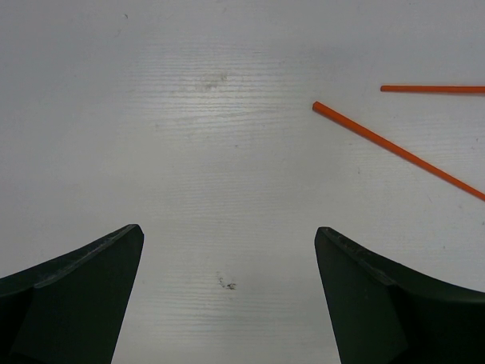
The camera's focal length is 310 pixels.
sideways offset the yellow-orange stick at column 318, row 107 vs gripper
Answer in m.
right 0.074 m

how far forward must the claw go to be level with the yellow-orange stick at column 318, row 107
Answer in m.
0.154 m

